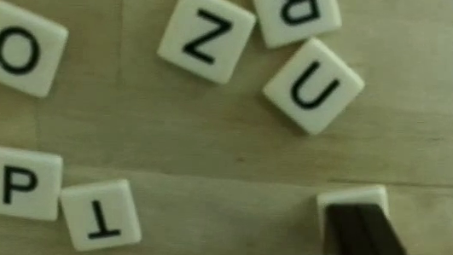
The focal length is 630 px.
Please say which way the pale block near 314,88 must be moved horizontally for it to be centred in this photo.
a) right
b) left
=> b
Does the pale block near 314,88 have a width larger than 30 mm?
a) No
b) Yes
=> a
